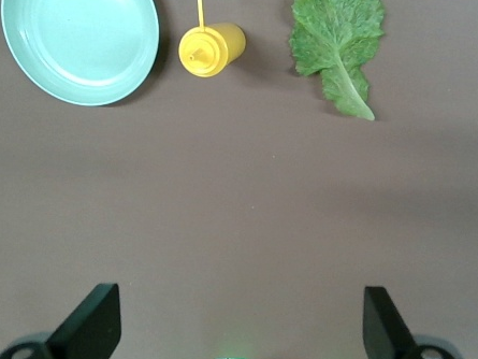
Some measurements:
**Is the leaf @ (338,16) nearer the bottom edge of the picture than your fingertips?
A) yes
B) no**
B

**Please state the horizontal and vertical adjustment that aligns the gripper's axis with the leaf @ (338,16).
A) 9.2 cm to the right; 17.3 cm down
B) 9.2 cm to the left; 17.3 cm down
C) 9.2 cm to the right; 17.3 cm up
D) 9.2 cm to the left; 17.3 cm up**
C

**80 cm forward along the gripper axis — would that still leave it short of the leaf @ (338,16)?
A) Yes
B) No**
B

